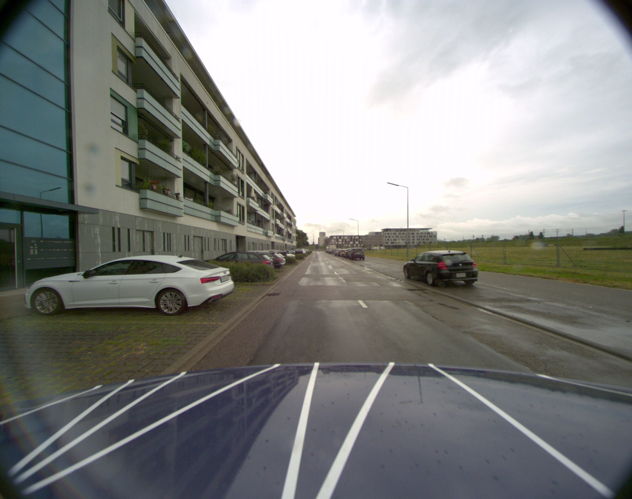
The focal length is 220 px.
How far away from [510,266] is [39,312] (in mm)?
24152

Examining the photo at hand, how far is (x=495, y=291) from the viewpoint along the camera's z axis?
8261 mm

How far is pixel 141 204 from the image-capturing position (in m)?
12.4

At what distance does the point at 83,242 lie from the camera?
951 centimetres

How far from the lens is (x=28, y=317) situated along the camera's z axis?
5.24 m

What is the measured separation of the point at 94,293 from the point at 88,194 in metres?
7.60

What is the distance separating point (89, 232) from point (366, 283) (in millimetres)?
12689

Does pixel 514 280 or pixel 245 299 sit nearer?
pixel 245 299

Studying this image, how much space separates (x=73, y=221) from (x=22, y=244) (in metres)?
1.86

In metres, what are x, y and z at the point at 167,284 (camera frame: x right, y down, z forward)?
(-3.47, 0.76, 5.16)

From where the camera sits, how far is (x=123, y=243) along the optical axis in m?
11.5

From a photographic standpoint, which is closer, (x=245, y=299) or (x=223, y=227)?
(x=245, y=299)

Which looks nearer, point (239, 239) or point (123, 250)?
point (123, 250)

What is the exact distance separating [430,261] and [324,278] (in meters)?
5.68

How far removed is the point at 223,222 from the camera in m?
22.4

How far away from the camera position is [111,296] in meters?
5.07

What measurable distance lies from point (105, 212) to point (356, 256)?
2458 centimetres

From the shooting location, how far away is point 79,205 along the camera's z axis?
9.32 m

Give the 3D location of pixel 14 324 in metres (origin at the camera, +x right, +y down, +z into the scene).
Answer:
(-6.60, 1.58, 4.83)

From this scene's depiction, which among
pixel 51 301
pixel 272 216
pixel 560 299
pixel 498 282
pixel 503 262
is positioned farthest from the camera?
pixel 272 216

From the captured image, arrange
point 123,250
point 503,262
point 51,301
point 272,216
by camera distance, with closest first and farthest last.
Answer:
point 51,301
point 123,250
point 503,262
point 272,216

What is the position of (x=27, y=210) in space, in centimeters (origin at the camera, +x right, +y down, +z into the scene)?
(-1003, -142, 768)

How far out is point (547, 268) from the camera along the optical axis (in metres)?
14.5
